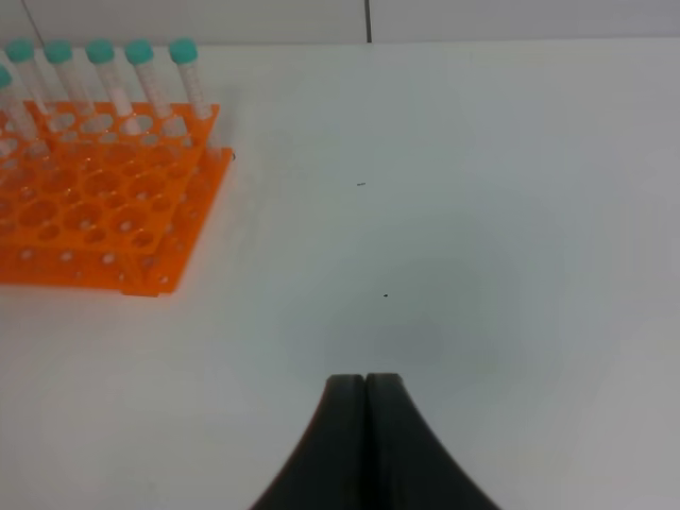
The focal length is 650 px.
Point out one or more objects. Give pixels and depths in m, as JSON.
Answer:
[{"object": "rack", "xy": [101, 213], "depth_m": 0.475}]

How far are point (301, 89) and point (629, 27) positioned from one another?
1.118ft

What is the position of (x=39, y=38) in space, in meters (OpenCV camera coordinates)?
(-0.361, -0.260, 0.782)

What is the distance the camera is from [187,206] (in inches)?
20.51

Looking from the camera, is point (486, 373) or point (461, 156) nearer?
point (486, 373)

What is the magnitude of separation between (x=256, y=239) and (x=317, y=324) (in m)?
0.10

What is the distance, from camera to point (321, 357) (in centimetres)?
44.6

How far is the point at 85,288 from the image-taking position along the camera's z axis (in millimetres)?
506

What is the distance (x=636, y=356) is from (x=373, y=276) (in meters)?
0.19

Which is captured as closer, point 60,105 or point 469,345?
point 469,345

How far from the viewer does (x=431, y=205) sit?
0.54m

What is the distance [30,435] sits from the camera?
0.42 m

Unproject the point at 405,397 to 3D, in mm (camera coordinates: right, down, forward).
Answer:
(10, 23, 104)

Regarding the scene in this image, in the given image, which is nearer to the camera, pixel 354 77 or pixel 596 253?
pixel 596 253

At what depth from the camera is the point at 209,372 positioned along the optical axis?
0.45 m

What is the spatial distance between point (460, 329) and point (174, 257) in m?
0.22

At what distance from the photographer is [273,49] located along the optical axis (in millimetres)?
715

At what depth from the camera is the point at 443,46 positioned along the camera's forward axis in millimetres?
691
